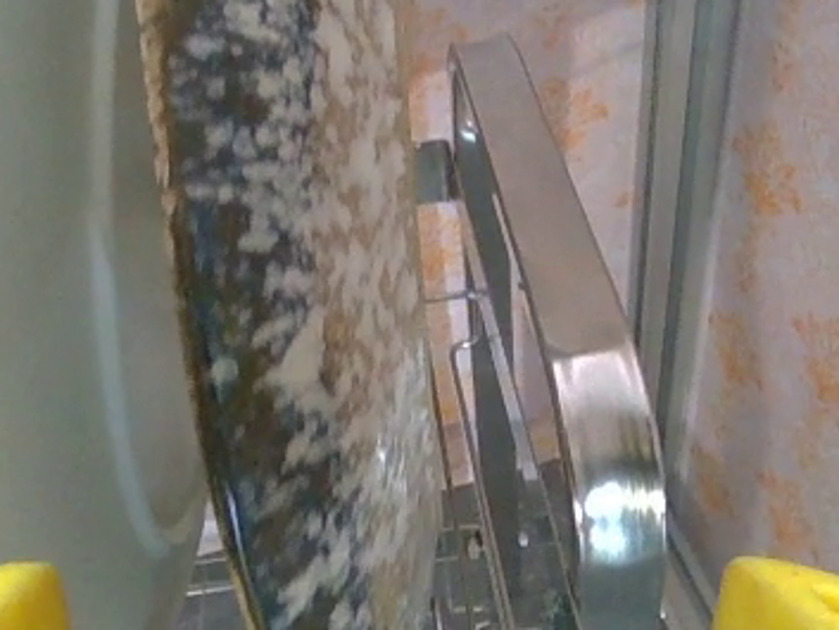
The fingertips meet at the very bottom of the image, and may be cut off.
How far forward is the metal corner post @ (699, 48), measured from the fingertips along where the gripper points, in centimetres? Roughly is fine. Close to 36 cm.
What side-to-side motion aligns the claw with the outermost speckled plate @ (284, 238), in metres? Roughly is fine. 0.01 m left, more or less.
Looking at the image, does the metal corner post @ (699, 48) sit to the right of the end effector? yes
